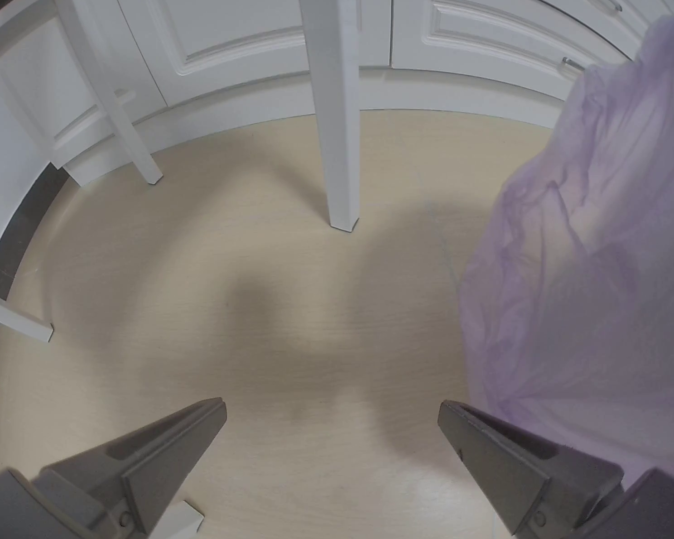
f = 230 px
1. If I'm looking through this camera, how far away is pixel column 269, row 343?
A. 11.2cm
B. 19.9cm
B
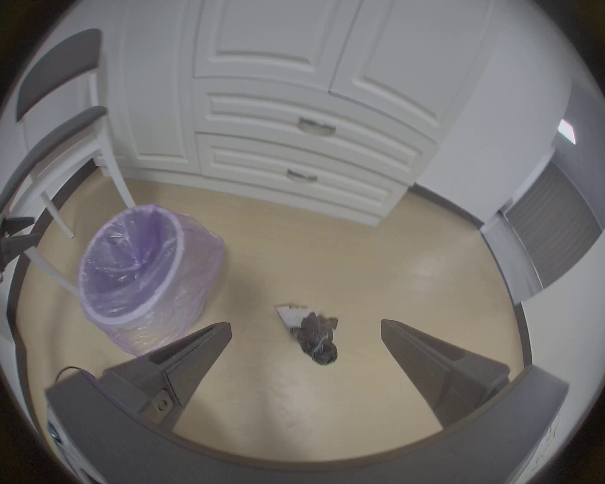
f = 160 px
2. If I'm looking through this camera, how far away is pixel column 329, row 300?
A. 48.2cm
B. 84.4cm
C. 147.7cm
A
